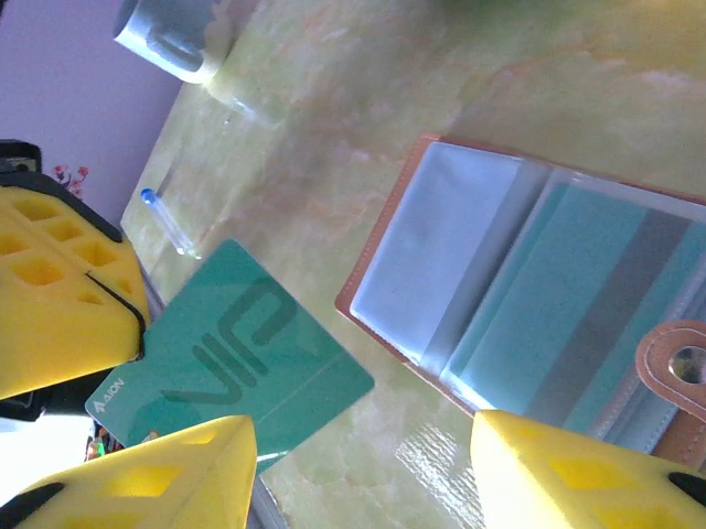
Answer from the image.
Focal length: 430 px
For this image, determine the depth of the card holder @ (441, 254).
approximately 19.0 centimetres

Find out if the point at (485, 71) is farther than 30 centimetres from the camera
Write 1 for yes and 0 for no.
0

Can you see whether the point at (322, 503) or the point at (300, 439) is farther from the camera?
the point at (322, 503)

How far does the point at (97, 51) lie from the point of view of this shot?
approximately 54.1 centimetres

